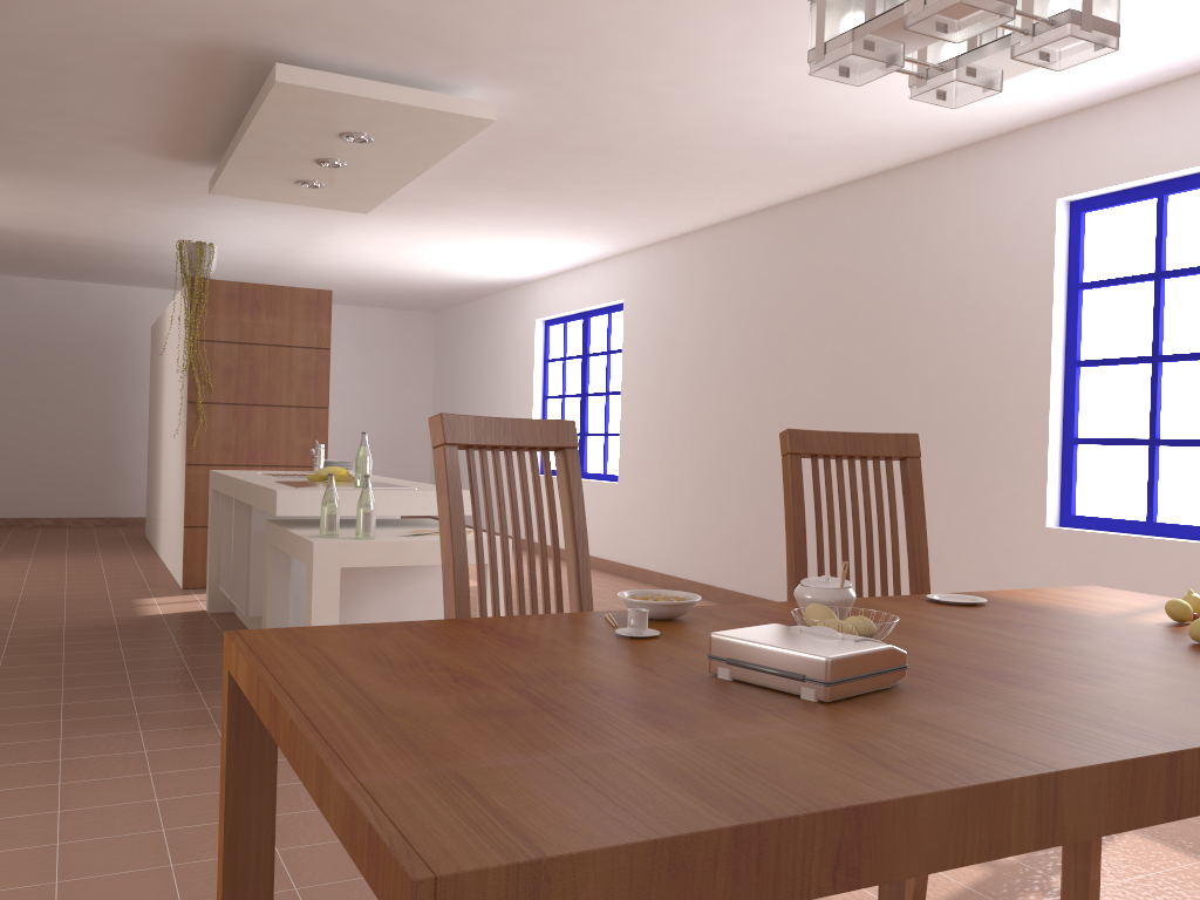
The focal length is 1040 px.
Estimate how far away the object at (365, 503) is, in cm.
377.1
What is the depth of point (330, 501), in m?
3.77
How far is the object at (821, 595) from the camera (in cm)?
163.9
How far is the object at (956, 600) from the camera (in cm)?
195.6
